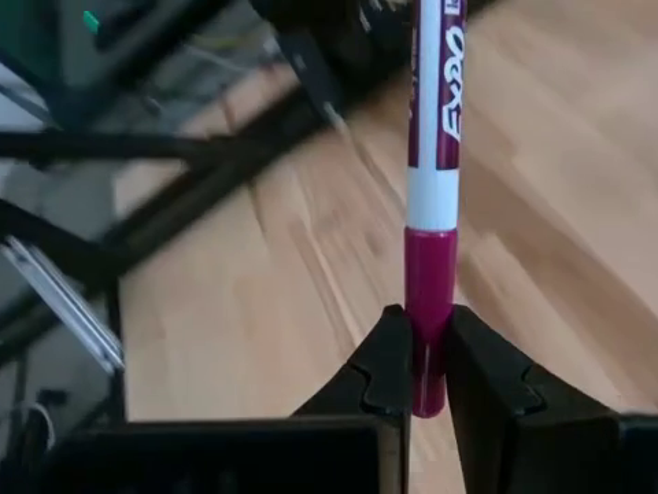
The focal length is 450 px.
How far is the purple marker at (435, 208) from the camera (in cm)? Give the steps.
Real size ≈ 1.0 cm
Edge pixels: (407, 207), (456, 209)
Size in the image = √((456 − 407)² + (209 − 207)²) = 49 px
Depth = focal length × real size ÷ size in the image = 450 × 1.0 ÷ 49 = 9.2 cm
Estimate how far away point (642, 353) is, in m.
0.26
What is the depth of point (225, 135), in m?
0.46
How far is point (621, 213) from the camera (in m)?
0.30
